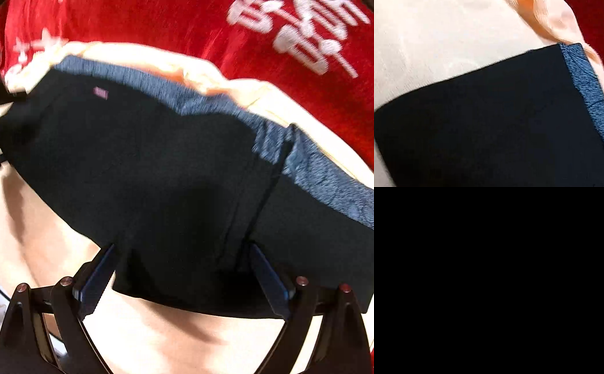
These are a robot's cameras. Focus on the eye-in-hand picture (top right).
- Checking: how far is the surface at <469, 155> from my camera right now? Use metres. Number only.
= 0.12
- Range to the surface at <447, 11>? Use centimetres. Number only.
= 18
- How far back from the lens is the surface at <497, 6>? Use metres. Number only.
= 0.21
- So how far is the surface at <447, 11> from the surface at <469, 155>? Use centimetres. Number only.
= 15
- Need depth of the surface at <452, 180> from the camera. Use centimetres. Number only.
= 11
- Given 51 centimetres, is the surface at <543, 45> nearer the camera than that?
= Yes.
